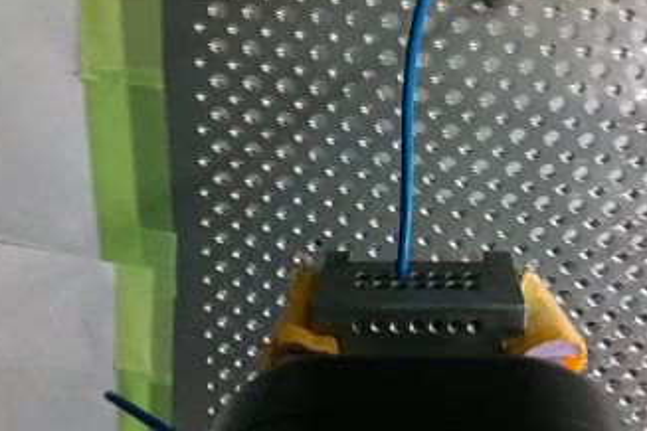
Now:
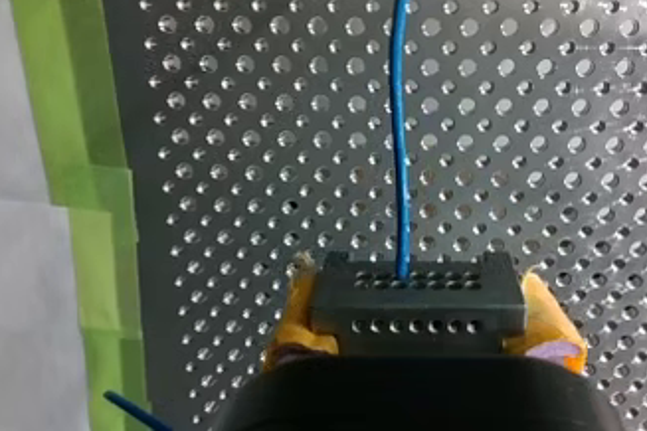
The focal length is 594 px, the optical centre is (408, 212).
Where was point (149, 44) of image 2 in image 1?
[202, 128]
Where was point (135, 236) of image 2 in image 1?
[173, 291]
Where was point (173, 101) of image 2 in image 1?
[218, 178]
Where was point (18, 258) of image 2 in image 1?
[66, 304]
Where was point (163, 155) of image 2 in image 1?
[205, 223]
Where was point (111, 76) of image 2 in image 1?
[166, 153]
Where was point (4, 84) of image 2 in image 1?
[70, 153]
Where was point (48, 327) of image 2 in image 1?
[87, 367]
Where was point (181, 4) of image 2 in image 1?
[233, 98]
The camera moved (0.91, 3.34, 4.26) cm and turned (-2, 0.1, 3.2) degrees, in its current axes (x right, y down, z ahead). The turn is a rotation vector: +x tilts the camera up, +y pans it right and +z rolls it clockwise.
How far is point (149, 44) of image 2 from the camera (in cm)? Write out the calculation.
Same point in image 1: (202, 128)
Lens distortion: small
With the camera's turn undone = (202, 128) rotated by (2, -0.1, -3.2) degrees = (195, 118)
Parallax in y = 118 - 44 = 74 px
Pixels from centre = 118 - 212 = -94 px
Depth = (focal length * move down - pixels from centre * move ahead) / parallax = (594 * 3.34 - (-94) * 4.26) / 74 = (1983.96 - (-400.44)) / 74 = 2384.4 / 74 = 32.2 cm
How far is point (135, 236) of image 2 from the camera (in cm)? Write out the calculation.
Same point in image 1: (173, 291)
Lens distortion: small
With the camera's turn undone = (173, 291) rotated by (2, -0.1, -3.2) degrees = (177, 283)
Parallax in y = 283 - 236 = 47 px
Pixels from centre = 283 - 212 = 71 px
Depth = (focal length * move down - pixels from centre * move ahead) / parallax = (594 * 3.34 - 71 * 4.26) / 47 = (1983.96 - 302.46) / 47 = 1681.5 / 47 = 35.8 cm
